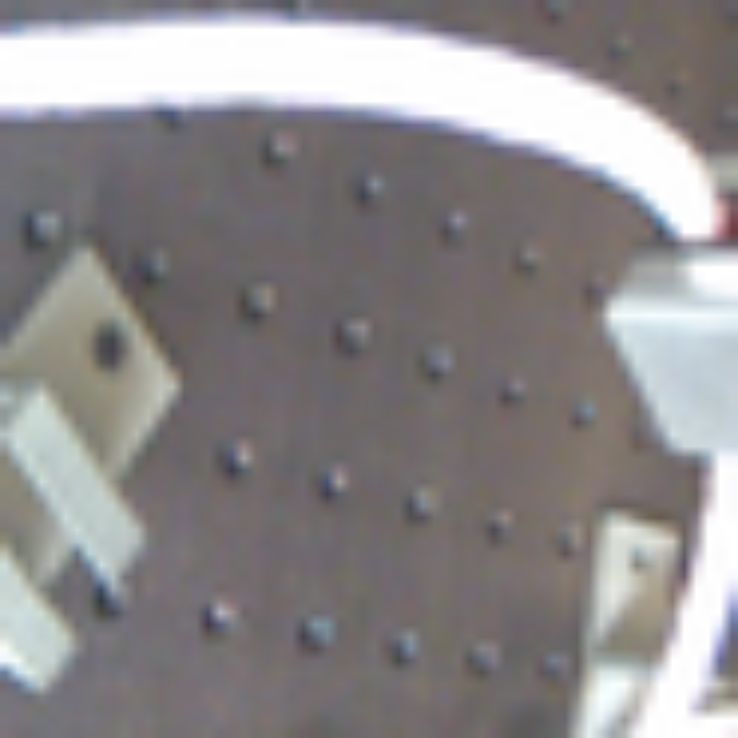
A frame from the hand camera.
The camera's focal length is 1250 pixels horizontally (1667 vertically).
* **point <113, 172> range from camera:** 24 centimeters.
* **distant one of point <660, 17>, point <374, 458>:** Point <660, 17>.
* **point <279, 398> to point <374, 458> dist:** 3 centimeters.
* **distance from camera to point <77, 648>:** 24 centimeters.
* **point <279, 398> depth:** 26 centimeters.
* **camera-to-point <17, 684> distance:** 23 centimeters.
